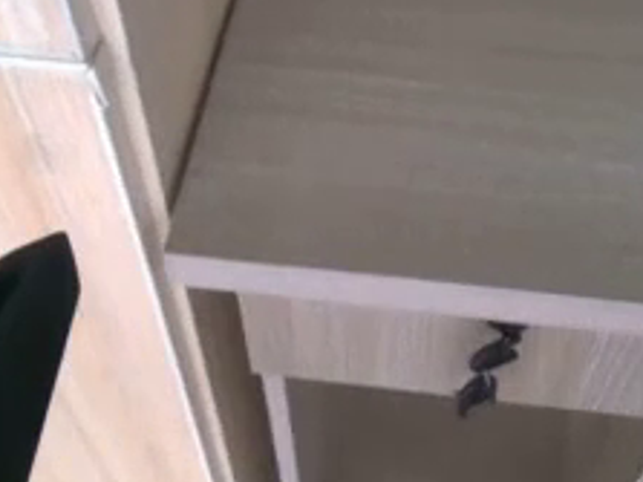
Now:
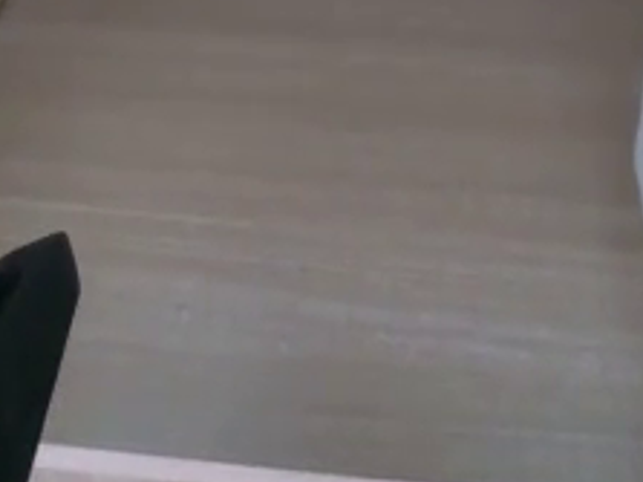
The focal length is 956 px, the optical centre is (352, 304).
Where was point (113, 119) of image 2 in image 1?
[387, 6]
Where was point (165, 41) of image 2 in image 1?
out of view
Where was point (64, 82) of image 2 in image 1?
out of view
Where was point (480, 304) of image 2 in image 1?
out of view
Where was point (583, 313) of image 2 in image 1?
out of view
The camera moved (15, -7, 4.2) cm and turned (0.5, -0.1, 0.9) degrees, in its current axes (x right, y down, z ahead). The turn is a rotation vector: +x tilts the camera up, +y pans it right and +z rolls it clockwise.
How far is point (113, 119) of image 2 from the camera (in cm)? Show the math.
In image 1: (387, 6)
Lens distortion: small
Without the rotation = (387, 6) rotated by (-0.5, 0.1, -0.9) degrees = (384, 15)
Disparity in x = 384 − 113 = 271 px
Pixels from centre = 384 − 352 = 32 px
Depth = (focal length × move right − pixels from centre × move ahead) ÷ disparity = (956 × 15 − 32 × 4.2) ÷ 271 = (14340 − 134.4) ÷ 271 = 14205.6 ÷ 271 = 52.4 cm
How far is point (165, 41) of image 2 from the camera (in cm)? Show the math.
In image 1: out of view, so can't triangulate
Estimated depth ≈ 55.9 cm
